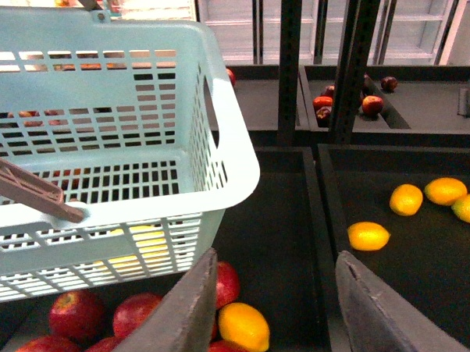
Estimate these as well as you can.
1. Am I, at my fingertips, closer than 0.3 m to the stray yellow fruit @ <243, 327>? Write 1 for yes and 0 for no.
0
